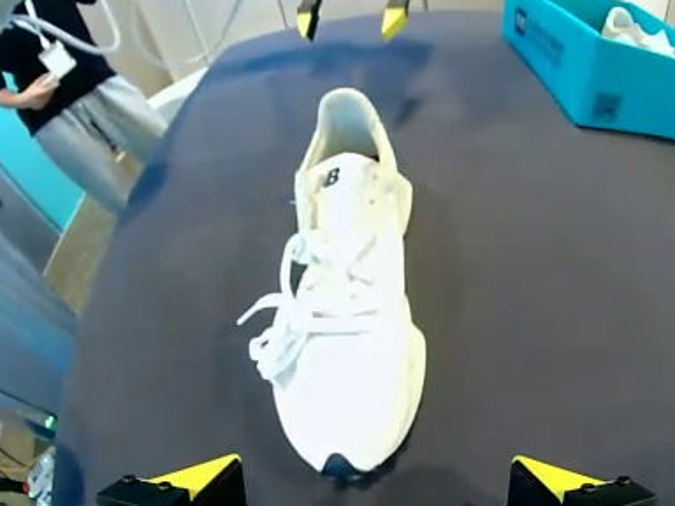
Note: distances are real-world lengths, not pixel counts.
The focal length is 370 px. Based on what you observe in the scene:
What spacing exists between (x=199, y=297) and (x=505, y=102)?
459 millimetres

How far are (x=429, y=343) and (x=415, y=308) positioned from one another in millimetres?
33

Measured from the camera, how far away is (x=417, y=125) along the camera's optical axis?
1.455 feet

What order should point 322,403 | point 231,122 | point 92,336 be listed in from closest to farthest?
point 322,403
point 92,336
point 231,122

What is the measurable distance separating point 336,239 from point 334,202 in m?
0.03

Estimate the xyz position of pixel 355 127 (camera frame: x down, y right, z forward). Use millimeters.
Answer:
(-109, 14, 308)

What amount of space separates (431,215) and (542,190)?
0.13 metres

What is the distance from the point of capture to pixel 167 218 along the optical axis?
1.445 feet

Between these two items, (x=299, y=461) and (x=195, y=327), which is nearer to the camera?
(x=299, y=461)

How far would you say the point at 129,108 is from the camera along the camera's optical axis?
1113mm

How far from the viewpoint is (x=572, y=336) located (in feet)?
0.81

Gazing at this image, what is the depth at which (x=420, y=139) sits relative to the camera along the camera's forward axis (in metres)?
0.42

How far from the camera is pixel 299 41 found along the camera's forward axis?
2.465 feet

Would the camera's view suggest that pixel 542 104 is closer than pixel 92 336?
No

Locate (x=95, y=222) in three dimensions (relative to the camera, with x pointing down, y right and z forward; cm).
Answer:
(-26.9, -150.2, 195.7)

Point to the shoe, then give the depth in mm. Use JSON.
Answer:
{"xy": [350, 285], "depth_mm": 230}

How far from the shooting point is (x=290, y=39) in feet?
2.55

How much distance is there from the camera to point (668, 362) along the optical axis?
0.21 m
